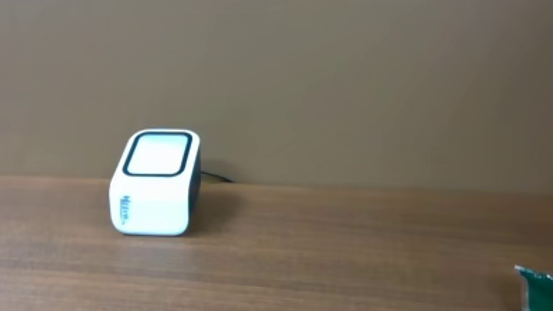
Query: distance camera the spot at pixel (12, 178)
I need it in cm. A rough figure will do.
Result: Roughly 65 centimeters
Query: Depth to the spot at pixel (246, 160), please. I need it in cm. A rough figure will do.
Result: Roughly 63 centimeters
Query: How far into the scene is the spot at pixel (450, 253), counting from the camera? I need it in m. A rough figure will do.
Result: Roughly 0.48 meters
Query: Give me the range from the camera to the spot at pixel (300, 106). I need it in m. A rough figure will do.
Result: Roughly 0.60 meters
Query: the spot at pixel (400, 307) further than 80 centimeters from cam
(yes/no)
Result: No
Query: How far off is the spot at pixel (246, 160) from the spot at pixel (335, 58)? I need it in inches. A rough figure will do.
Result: Roughly 7 inches
